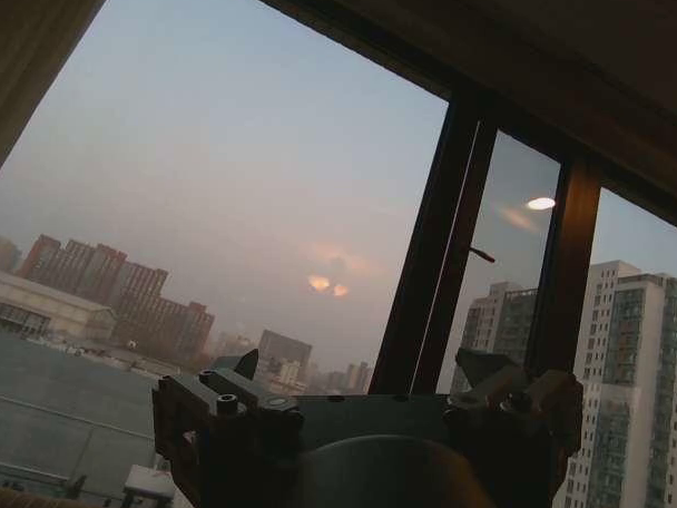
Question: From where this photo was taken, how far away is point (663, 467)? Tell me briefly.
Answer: Point (663, 467) sits 1.074 meters from the camera.

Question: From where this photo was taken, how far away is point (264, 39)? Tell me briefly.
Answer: Point (264, 39) sits 0.967 meters from the camera.

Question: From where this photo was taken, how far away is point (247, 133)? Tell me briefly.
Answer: Point (247, 133) sits 0.926 meters from the camera.

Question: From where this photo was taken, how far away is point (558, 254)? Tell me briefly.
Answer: Point (558, 254) sits 1.041 meters from the camera.

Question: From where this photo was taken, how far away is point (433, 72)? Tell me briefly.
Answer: Point (433, 72) sits 1.039 meters from the camera.

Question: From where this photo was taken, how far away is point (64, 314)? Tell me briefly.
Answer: Point (64, 314) sits 0.787 meters from the camera.

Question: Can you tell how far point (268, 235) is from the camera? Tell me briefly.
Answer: The camera depth at point (268, 235) is 0.907 meters.

